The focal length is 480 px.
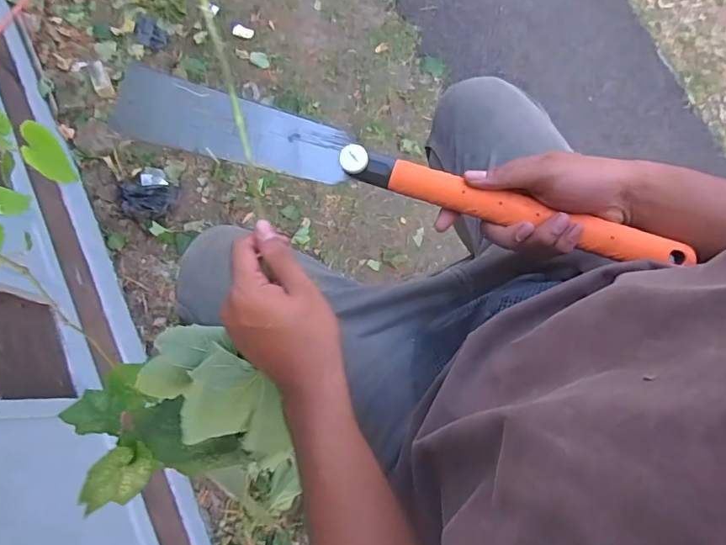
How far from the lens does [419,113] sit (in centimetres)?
256.7

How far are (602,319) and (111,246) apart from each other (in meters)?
2.452

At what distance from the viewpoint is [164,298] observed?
2302 millimetres

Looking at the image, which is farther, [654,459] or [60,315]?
[60,315]

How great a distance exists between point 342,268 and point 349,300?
5.927 ft

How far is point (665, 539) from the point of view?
0.144 metres

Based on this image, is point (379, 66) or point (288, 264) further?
point (379, 66)

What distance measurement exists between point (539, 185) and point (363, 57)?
254.7 cm

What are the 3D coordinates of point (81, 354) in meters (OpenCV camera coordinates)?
(-0.969, 0.282, 1.665)

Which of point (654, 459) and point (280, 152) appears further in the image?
point (280, 152)

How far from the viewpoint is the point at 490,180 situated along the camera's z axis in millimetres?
416

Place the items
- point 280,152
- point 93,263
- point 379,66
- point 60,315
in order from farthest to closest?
point 379,66 → point 93,263 → point 60,315 → point 280,152

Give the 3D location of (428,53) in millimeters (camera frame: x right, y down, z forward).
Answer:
(355, -1187, 2598)

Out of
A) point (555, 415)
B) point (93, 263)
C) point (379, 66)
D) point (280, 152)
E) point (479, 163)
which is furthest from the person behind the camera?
point (379, 66)

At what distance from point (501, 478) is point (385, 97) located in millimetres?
2581

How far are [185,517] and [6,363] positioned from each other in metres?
0.946

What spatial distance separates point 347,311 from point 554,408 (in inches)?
12.06

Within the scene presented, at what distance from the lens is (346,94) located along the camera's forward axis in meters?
2.631

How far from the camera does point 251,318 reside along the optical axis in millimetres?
374

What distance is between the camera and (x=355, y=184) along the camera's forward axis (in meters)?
2.485

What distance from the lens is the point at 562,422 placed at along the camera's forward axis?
211 millimetres

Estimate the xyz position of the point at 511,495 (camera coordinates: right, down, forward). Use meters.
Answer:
(0.064, 0.096, 0.207)

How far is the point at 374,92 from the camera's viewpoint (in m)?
2.601
